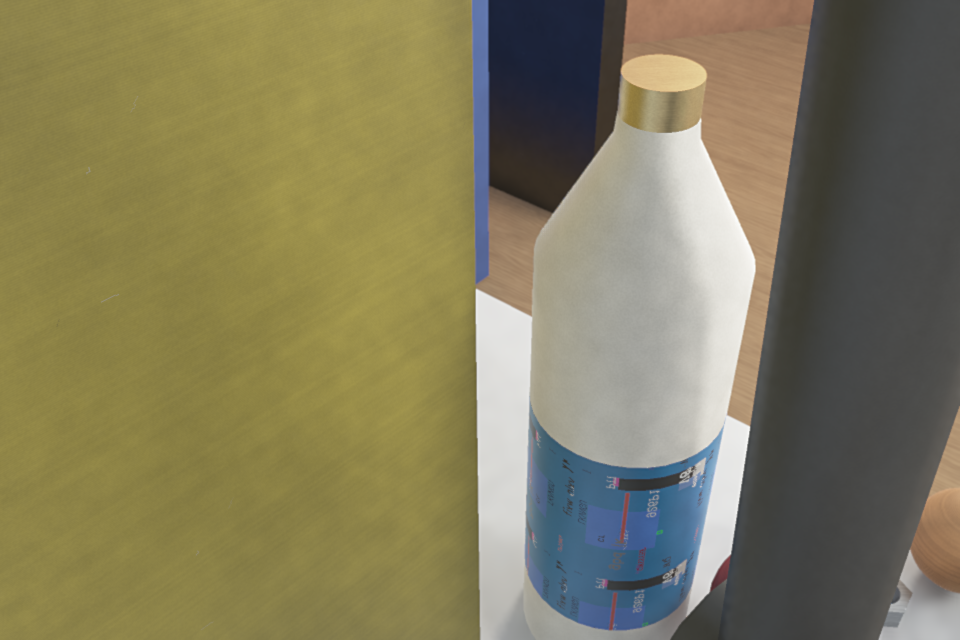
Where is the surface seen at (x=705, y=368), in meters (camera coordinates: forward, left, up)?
(0.398, -0.088, -0.019)

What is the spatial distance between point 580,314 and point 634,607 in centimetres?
17.5

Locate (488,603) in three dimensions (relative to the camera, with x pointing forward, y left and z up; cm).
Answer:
(55.7, -0.5, -15.5)

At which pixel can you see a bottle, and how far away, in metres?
(631, 369), 0.391 metres

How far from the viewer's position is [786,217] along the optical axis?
0.250 meters

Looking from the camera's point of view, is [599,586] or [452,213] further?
[599,586]

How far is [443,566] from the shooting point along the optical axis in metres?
0.461

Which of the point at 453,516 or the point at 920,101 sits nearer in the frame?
the point at 920,101

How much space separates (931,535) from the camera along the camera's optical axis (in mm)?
538

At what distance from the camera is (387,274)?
342 millimetres

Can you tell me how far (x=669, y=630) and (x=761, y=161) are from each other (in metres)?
1.774

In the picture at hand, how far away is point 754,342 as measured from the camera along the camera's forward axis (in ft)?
5.530

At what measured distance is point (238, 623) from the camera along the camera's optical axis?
0.368 meters

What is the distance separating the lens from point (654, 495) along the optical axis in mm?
436

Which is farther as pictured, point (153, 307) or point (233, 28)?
point (153, 307)

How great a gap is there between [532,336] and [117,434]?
0.630 ft

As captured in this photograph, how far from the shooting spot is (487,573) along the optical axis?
0.572m

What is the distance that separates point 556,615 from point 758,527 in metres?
0.216
